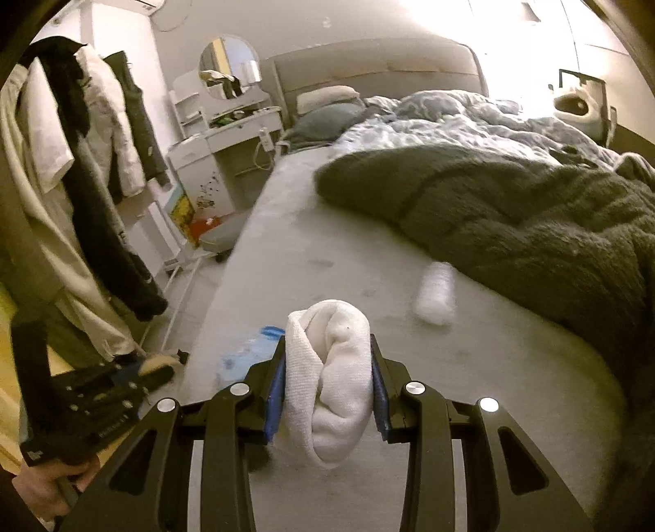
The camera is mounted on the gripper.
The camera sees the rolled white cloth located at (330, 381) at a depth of 0.089 m.
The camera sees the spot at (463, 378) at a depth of 0.163 m.
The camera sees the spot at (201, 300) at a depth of 1.050 m.
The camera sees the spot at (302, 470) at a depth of 0.137 m.
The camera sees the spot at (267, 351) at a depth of 0.185 m.
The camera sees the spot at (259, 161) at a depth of 1.521 m.
